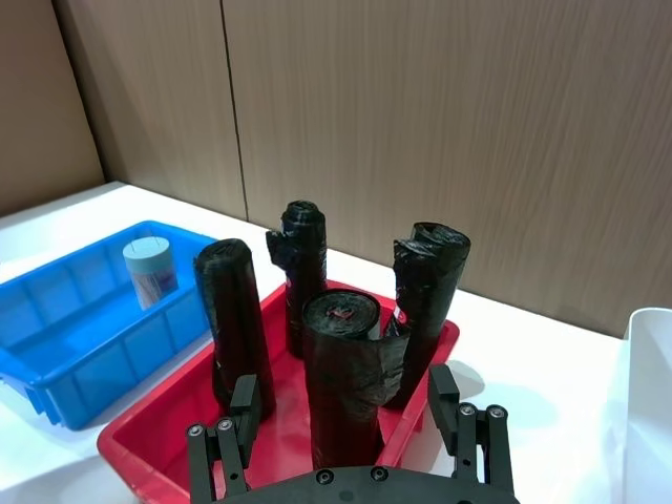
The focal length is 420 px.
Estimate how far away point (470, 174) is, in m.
0.470
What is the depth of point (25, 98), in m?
0.729
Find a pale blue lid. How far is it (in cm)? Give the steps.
Pixel: (148, 256)
Endpoints: (125, 260), (170, 251)
Size in the image = sqrt((170 - 125)**2 + (260 - 251)**2) = 46 px
Real size ~ 4.7 cm
Depth = focal length * real size / size in the image = 420 * 4.7 / 46 = 42.9 cm
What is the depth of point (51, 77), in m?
0.755
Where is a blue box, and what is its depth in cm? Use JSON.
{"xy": [80, 341], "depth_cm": 44.8}
